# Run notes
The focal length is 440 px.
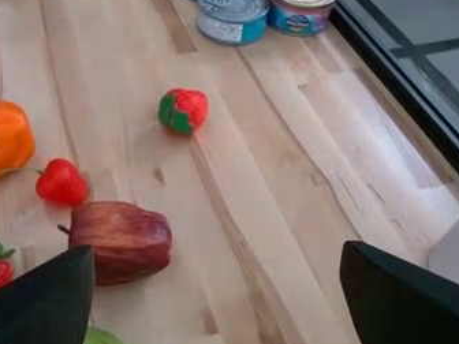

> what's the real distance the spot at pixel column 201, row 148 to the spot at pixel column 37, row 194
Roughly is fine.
0.16 metres.
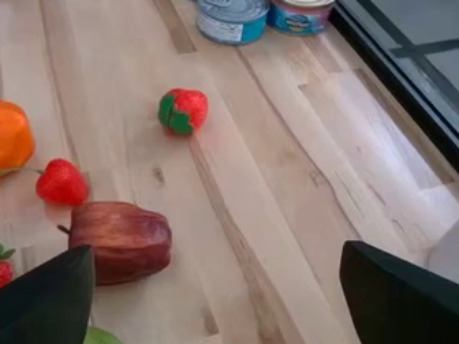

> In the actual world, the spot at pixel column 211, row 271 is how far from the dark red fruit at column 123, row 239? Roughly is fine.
0.08 metres.
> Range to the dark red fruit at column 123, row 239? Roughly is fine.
0.30 metres.
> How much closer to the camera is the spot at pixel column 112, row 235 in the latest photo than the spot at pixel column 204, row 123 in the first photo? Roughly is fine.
0.16 metres.
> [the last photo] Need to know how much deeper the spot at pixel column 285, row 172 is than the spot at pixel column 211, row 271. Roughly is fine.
0.07 metres.
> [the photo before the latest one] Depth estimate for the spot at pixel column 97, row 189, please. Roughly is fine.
0.39 metres.
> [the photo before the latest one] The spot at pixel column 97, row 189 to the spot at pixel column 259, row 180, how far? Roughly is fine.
0.15 metres.
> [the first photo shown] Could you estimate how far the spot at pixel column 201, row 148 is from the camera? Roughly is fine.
0.43 metres.
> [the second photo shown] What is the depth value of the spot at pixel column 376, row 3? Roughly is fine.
2.34 metres.
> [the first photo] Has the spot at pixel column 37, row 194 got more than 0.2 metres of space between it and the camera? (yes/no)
Yes.
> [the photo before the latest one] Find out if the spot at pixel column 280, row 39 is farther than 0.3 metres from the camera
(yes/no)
Yes.
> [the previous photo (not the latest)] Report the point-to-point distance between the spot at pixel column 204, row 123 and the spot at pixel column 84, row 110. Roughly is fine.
0.12 metres.
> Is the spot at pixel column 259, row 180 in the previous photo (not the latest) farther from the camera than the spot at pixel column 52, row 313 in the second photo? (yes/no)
Yes.
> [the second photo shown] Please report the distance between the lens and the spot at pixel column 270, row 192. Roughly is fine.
0.41 metres.
